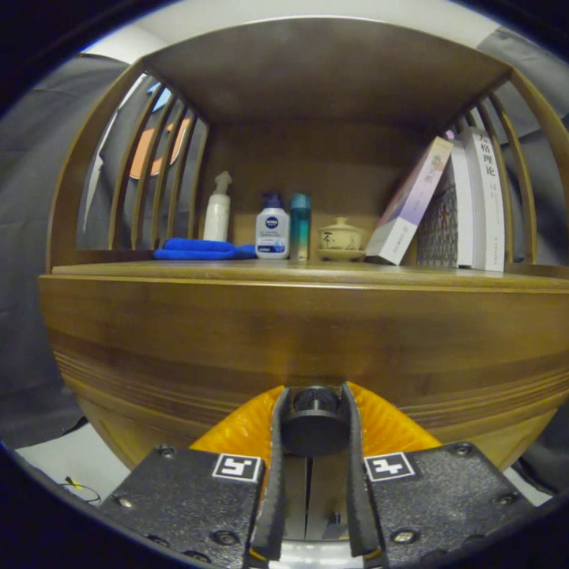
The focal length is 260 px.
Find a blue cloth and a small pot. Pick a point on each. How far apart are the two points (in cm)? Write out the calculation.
Blue cloth: at (243, 251), depth ≈ 38.8 cm
Small pot: at (338, 235), depth ≈ 40.4 cm
Difference in the image plane ≈ 15.4 cm
Depth difference = 40.4 − 38.8 = 1.6 cm
Straight-line distance = √(difference in the image plane² + depth difference²) = √(15.4² + 1.6²) = 15.5 cm
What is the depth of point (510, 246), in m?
0.28
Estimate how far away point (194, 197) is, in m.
0.45
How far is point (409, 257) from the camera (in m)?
0.48
